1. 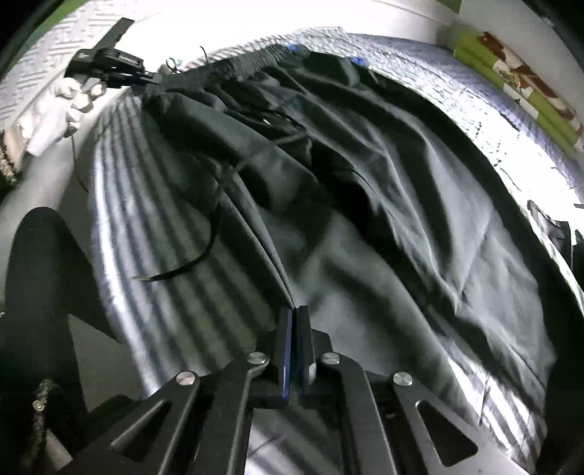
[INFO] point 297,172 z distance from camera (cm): 18.3
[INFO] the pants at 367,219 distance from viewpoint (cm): 16.6
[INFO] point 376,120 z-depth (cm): 23.5
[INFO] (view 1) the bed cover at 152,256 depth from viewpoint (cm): 17.3
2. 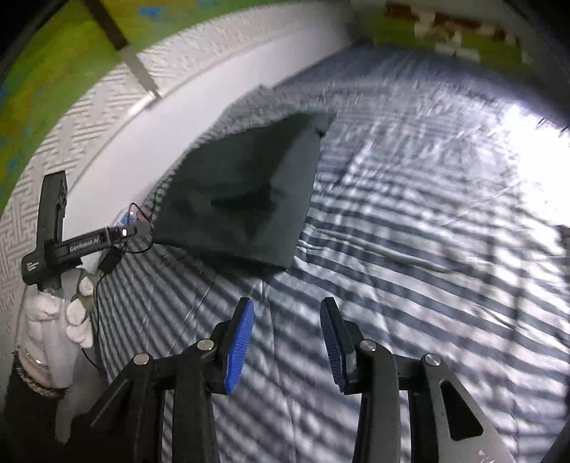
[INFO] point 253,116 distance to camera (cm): 59.2
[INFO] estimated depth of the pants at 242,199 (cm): 28.2
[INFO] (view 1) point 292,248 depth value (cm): 16.3
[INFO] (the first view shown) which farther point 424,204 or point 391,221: point 424,204
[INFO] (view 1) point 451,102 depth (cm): 33.2
